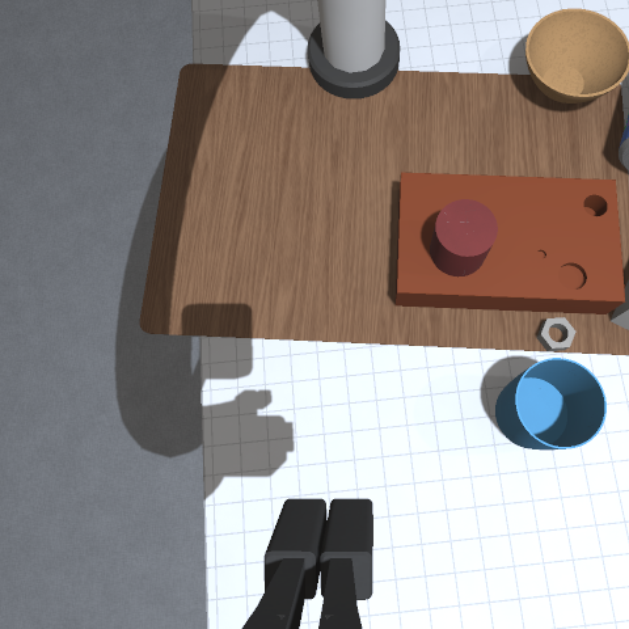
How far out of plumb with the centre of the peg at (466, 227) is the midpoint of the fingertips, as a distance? approx. 198 millimetres
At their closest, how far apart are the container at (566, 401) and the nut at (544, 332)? approx. 25 millimetres
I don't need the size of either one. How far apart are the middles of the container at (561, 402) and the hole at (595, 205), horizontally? approx. 178 millimetres
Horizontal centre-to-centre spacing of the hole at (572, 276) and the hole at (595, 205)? approx. 68 millimetres
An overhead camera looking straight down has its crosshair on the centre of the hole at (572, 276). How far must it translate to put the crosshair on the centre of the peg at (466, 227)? approx. 95 millimetres
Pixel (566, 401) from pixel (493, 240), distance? approx. 150 millimetres
